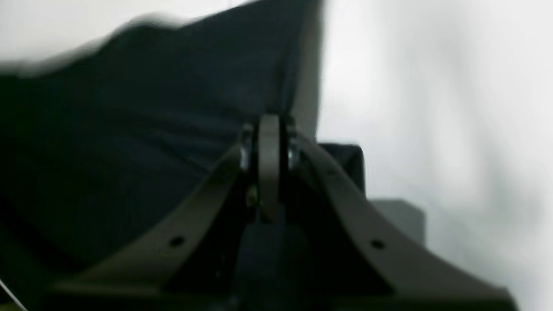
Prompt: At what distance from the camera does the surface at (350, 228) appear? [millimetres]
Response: 62 millimetres

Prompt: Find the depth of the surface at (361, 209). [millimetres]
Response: 68 millimetres

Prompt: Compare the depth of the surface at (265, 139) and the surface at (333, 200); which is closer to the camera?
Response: the surface at (333, 200)

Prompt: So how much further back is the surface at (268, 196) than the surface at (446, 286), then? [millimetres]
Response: 49 millimetres

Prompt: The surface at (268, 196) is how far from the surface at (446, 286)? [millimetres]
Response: 62 millimetres

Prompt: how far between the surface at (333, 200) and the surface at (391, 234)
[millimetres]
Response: 18 millimetres

